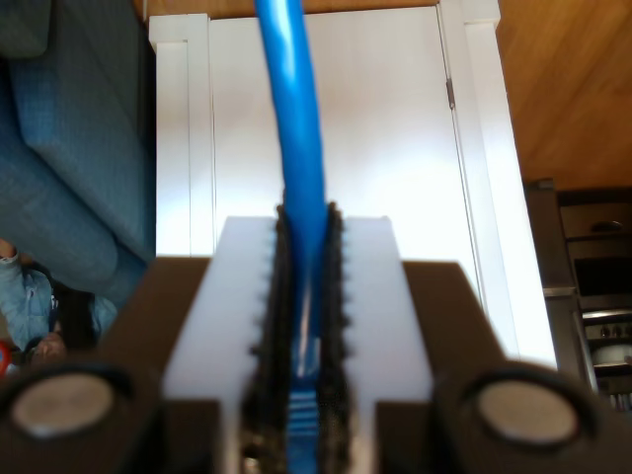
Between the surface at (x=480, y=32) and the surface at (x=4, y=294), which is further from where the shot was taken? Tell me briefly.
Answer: I'd go with the surface at (x=4, y=294).
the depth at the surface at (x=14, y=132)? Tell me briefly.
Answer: Roughly 0.97 metres from the viewpoint.
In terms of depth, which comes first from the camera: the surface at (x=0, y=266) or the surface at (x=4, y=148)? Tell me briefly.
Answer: The surface at (x=4, y=148) is closer.
